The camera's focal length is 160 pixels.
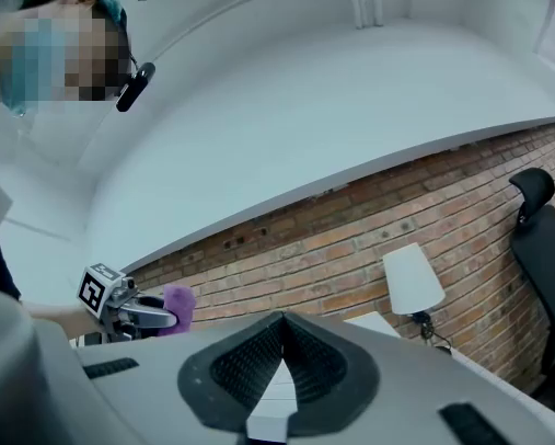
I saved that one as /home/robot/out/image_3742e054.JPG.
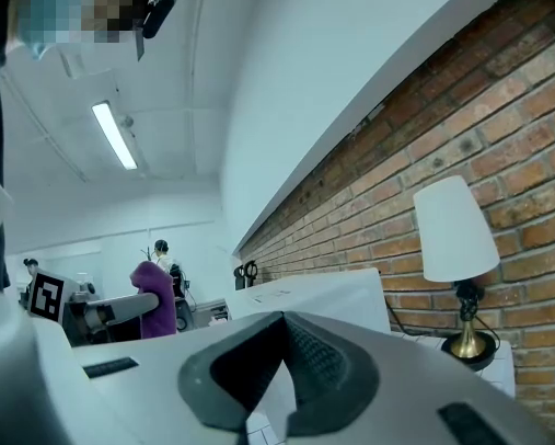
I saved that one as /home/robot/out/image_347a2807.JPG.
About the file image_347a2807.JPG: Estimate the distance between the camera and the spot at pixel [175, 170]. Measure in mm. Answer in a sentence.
It's about 2829 millimeters away.

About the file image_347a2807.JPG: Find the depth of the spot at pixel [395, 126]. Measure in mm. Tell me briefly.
391 millimeters, roughly.

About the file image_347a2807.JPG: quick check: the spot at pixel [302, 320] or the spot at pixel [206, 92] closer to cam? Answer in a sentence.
The spot at pixel [302, 320] is nearer.

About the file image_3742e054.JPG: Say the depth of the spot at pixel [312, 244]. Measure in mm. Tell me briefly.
Around 621 millimeters.

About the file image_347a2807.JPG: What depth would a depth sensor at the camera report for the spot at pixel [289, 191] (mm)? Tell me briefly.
908 millimeters, roughly.

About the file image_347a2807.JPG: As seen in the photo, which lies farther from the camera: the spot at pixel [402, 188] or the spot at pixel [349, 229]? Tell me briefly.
the spot at pixel [349, 229]

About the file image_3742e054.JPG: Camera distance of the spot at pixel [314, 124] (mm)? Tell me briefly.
Around 616 millimeters.

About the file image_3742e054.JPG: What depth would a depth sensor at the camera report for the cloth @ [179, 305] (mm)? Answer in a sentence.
The camera is 240 millimeters from the cloth @ [179, 305].

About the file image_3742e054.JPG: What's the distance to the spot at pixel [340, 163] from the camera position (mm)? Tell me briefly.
Estimated at 526 millimeters.

